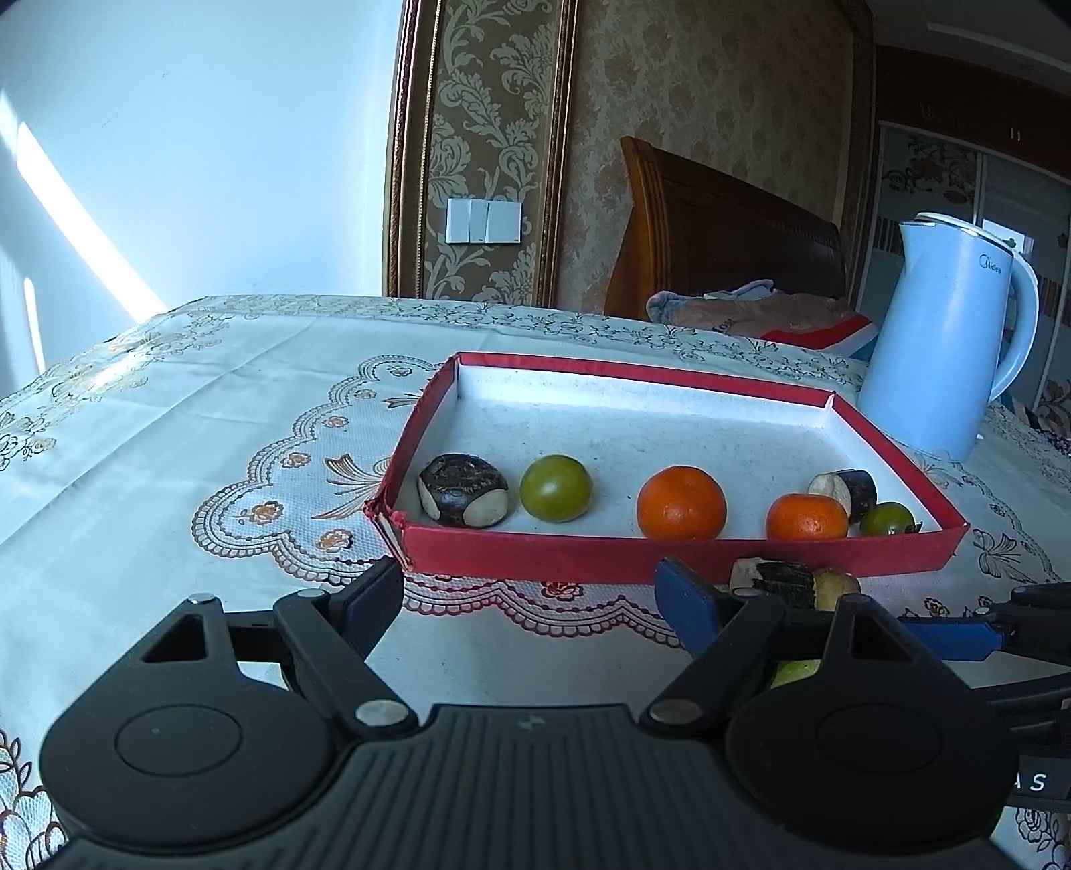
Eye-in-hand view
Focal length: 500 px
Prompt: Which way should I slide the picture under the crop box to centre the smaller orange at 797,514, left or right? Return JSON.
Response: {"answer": "left"}

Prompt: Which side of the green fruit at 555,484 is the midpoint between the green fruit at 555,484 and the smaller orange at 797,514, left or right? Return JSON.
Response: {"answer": "right"}

